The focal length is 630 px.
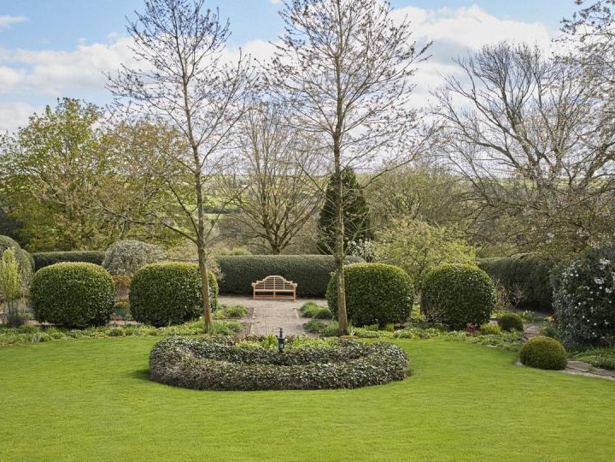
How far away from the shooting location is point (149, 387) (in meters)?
8.92

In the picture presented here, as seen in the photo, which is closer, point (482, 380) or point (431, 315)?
point (482, 380)

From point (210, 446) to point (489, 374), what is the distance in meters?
5.50

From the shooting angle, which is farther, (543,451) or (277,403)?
(277,403)

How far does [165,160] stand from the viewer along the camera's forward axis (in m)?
13.4

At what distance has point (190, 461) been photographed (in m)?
5.77

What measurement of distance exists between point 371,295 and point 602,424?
868 cm

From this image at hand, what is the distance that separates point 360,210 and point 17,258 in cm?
1387

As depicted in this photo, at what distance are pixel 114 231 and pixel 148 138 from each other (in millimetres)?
15679

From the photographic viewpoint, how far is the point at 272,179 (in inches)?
1170

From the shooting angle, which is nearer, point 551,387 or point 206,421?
point 206,421

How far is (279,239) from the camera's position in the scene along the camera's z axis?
30361mm

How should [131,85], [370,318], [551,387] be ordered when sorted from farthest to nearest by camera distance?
[370,318] > [131,85] > [551,387]

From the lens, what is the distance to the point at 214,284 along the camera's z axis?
56.6ft

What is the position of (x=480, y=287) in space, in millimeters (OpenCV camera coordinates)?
(4203, 1383, 15506)

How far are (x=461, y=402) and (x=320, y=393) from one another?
1.86m

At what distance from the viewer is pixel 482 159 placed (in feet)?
81.1

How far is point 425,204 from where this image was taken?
2987 cm

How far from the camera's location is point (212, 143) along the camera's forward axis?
13669 mm

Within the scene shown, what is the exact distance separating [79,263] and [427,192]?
1884 centimetres

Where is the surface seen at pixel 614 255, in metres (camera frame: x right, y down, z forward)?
(5.83, 0.46, 12.25)

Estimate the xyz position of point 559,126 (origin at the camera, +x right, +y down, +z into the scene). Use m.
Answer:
(7.56, -3.15, 19.28)

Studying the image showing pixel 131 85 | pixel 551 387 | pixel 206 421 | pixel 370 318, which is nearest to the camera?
pixel 206 421
